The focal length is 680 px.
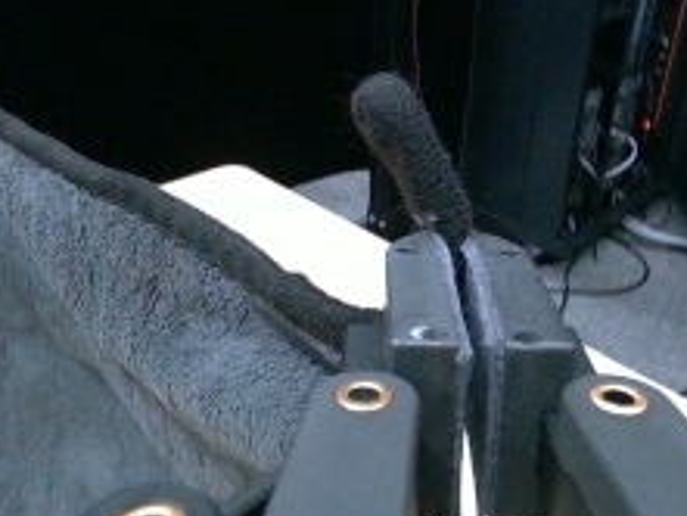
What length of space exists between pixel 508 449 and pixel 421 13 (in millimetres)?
1796

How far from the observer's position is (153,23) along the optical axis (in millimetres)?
1439

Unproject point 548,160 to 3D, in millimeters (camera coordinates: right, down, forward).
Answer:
(522, -249, 1679)

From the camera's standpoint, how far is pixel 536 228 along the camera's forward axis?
1.78m

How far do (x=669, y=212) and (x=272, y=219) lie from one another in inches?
70.72

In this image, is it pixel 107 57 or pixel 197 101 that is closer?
pixel 107 57

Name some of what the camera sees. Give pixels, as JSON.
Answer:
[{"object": "towel", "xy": [411, 150]}]

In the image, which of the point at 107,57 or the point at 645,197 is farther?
the point at 645,197

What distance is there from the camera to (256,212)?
0.70 metres

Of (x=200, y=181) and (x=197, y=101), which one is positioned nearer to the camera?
(x=200, y=181)

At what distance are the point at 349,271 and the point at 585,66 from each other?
116.0cm

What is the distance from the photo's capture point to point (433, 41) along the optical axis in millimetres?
1750

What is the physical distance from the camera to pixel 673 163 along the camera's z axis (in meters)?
2.06

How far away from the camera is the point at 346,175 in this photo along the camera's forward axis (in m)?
2.03

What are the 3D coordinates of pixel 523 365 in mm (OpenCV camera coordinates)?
(20, 12, 73)

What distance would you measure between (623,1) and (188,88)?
1.10 meters

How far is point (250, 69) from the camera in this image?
1.64 m

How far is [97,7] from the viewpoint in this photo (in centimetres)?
135.2
